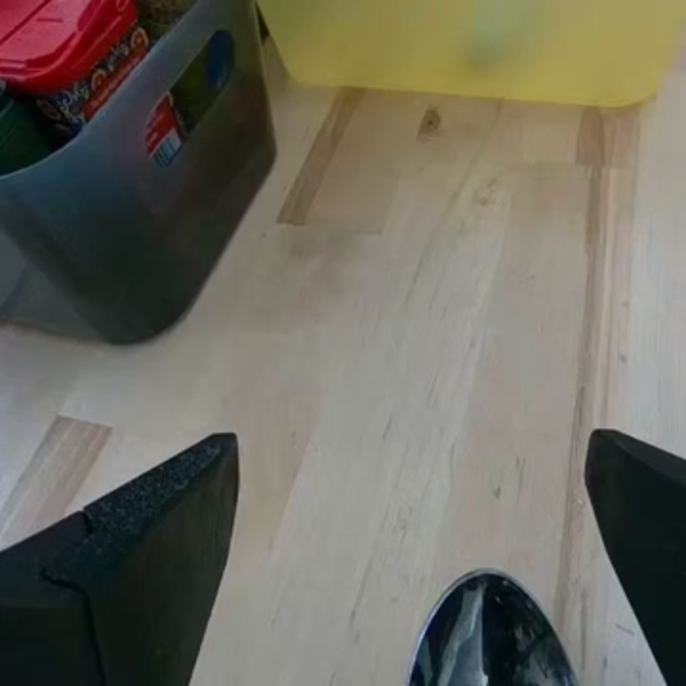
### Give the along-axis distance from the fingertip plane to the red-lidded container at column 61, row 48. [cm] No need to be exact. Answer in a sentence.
The approach depth from the fingertips to the red-lidded container is about 9 cm.

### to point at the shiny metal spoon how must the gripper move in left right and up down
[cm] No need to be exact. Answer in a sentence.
To point right at the shiny metal spoon, I need to shift 2 cm right and 5 cm down.

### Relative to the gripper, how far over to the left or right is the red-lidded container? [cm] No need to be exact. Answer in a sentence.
Measured left/right from the fingertips, the red-lidded container sits 9 cm left.

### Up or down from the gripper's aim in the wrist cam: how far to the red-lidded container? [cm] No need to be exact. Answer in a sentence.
The vertical component of the red-lidded container's offset from the gripper axis, in the wrist image, is 8 cm up.

